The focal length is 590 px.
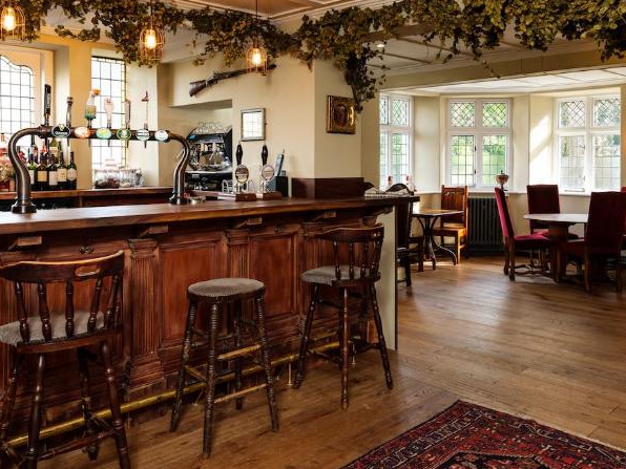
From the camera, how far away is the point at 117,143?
268 inches

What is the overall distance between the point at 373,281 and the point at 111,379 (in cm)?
164

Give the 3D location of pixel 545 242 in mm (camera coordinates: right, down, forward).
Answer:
(2780, 85, 7084)

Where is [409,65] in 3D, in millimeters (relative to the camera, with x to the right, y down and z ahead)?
(1182, -2082, 7080)

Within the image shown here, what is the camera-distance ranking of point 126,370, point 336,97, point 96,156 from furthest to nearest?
point 96,156 > point 336,97 > point 126,370

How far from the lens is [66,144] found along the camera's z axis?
6007 mm

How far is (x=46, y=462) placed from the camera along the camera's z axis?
2832 mm

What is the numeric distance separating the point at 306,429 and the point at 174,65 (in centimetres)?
479

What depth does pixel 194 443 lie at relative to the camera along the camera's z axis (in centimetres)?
300

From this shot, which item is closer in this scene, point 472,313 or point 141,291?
point 141,291

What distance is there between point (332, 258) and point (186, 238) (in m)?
1.22

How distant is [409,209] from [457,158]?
380cm

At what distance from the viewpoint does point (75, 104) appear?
6.09 m

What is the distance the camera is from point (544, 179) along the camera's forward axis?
917 centimetres

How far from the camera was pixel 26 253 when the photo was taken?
9.10 feet

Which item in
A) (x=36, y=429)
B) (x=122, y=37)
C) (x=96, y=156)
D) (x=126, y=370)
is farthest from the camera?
(x=96, y=156)

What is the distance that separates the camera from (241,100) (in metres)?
5.17

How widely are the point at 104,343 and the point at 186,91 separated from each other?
175 inches

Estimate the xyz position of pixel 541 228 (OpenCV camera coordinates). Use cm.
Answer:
(321, -10, 831)

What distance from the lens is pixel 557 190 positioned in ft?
26.4

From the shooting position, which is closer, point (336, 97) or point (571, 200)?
point (336, 97)

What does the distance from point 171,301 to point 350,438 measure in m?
1.20

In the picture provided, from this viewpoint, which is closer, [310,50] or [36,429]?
[36,429]
